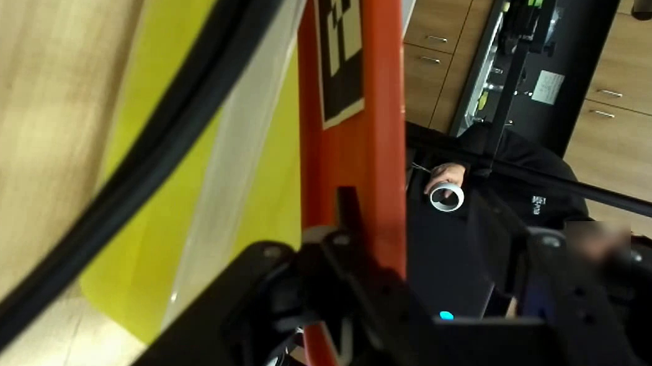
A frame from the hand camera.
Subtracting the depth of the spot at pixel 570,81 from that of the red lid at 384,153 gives -2.5 m.
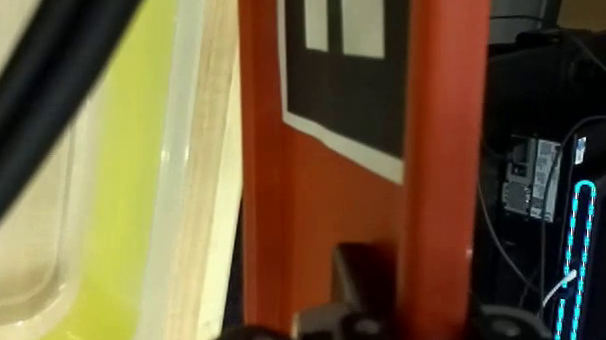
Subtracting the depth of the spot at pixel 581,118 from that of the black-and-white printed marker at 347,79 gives -0.8 m.
